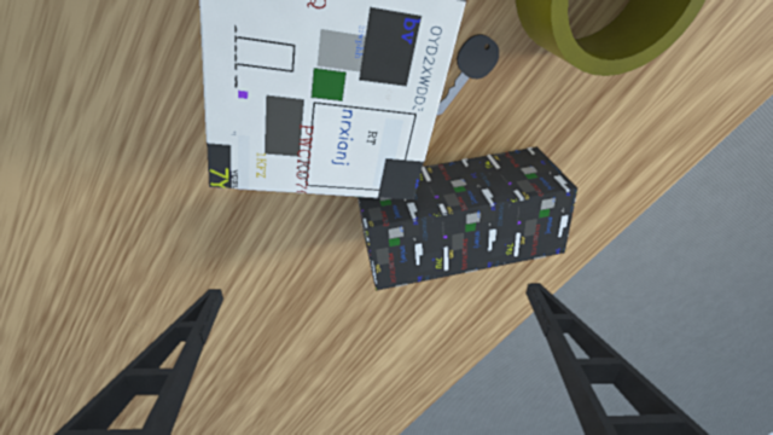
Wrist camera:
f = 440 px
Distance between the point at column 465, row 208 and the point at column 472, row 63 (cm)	10
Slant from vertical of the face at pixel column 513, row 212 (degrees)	90
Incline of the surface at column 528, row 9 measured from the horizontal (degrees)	90
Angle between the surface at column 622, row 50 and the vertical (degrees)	0
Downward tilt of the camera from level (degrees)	53
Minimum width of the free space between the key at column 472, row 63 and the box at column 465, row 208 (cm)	4
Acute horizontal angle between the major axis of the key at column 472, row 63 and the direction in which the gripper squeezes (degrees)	55
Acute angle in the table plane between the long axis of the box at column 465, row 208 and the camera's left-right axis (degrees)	6
